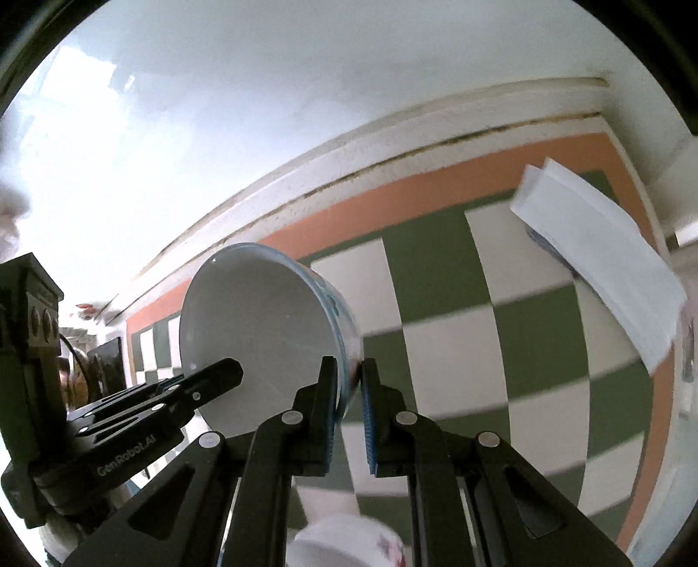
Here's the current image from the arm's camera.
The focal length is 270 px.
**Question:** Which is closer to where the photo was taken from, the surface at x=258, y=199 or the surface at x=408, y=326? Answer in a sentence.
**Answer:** It's the surface at x=408, y=326.

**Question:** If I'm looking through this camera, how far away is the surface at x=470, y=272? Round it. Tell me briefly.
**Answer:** About 8 inches.

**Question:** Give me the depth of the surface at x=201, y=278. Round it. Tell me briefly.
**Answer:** Depth: 6 inches.

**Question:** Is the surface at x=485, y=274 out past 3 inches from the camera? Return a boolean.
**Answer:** True

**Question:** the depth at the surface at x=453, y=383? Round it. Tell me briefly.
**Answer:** Roughly 8 inches.

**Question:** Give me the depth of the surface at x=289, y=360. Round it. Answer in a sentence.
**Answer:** The surface at x=289, y=360 sits about 7 inches away.

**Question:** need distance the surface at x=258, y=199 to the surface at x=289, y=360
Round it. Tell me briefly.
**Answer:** 7 inches

